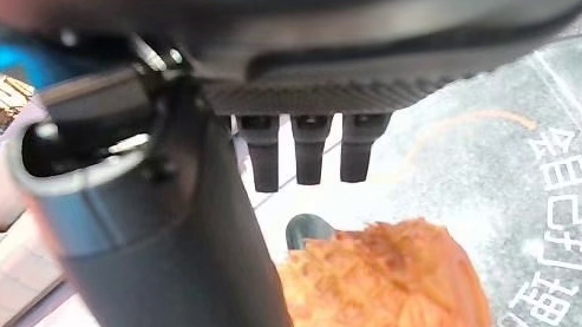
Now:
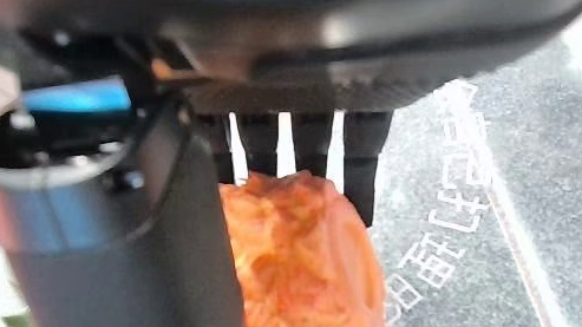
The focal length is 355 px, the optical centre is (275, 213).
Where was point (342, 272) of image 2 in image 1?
[440, 298]
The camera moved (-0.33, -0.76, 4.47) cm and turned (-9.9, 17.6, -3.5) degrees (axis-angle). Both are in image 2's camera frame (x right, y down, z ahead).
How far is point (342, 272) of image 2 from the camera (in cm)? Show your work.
Same point in image 1: (440, 298)
Lens distortion: small
Corrected for the turn = (440, 298) rotated by (9.9, -17.6, 3.5) degrees = (315, 236)
Parallax in y = 236 - 272 = -36 px
Pixels from centre = 236 - 213 = 23 px
Depth = (focal length * move down - pixels from centre * move ahead) / parallax = (355 * (-0.76) - 23 * 4.47) / (-36) = (-269.8 - 102.81) / (-36) = -372.61 / (-36) = 10.4 cm
